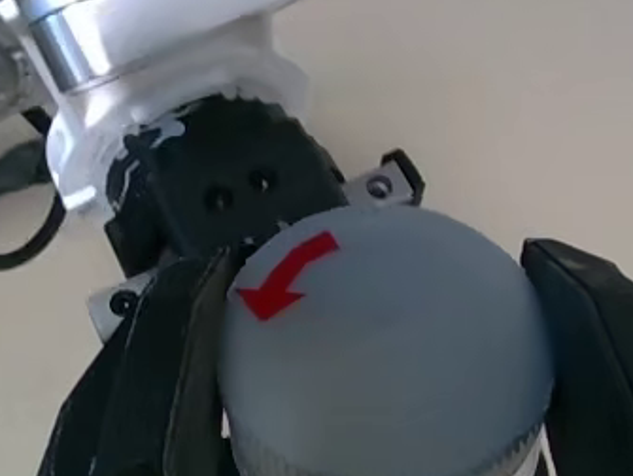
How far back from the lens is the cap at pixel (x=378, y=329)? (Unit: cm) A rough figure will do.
The camera is 11 cm from the cap at pixel (x=378, y=329).

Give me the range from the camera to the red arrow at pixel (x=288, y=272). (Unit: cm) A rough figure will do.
That's 13 cm.

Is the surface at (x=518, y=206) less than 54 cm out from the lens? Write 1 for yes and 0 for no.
1

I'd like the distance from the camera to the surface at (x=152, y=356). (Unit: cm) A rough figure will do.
9 cm or so.

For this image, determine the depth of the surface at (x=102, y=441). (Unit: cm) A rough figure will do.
8 cm, roughly.

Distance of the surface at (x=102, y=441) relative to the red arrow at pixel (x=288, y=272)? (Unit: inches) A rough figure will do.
2 in or so.

